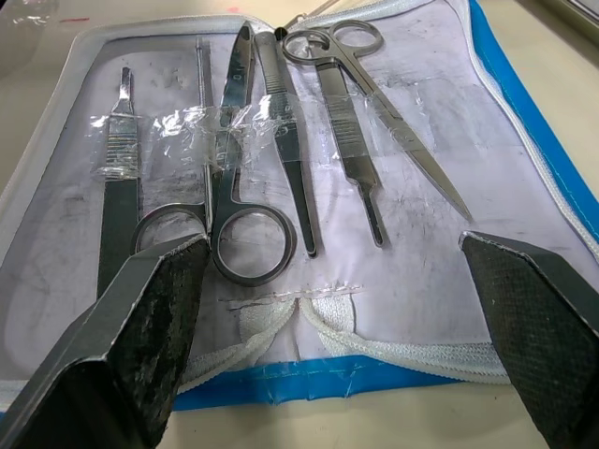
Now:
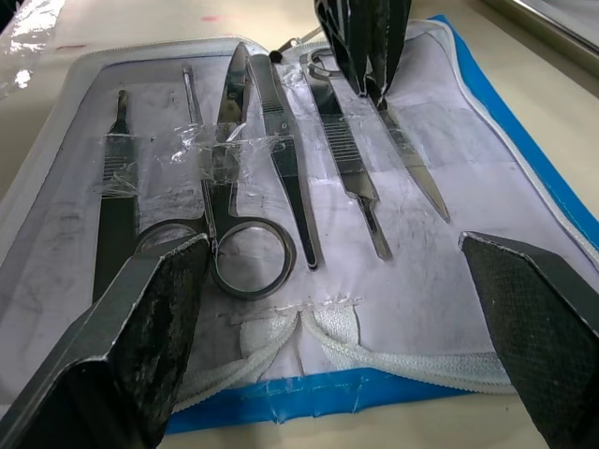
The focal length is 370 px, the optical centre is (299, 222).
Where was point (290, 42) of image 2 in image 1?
[297, 18]
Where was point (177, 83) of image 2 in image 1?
[180, 61]
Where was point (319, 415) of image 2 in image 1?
[313, 399]
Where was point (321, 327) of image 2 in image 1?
[318, 314]
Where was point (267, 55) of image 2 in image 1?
[272, 33]
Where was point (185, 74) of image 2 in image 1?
[189, 52]
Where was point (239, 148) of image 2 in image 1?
[242, 132]
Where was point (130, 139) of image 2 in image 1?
[133, 120]
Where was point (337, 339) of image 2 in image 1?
[333, 326]
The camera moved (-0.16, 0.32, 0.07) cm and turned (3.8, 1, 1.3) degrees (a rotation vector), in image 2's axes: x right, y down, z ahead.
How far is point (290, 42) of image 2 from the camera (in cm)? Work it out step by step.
Same point in image 1: (297, 18)
Lens distortion: small
Corrected for the turn = (297, 18) rotated by (-3.8, -1, -1.3) degrees = (287, 49)
Disparity in y = 49 - 42 = 7 px, too small to triangulate
Depth by eye ≈ 18.0 cm
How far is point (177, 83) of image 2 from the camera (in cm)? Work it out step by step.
Same point in image 1: (180, 61)
Lens distortion: small
Corrected for the turn = (180, 61) rotated by (-3.8, -1, -1.3) degrees = (173, 91)
Disparity in y = 91 - 83 = 8 px, too small to triangulate
Depth by eye ≈ 15.6 cm
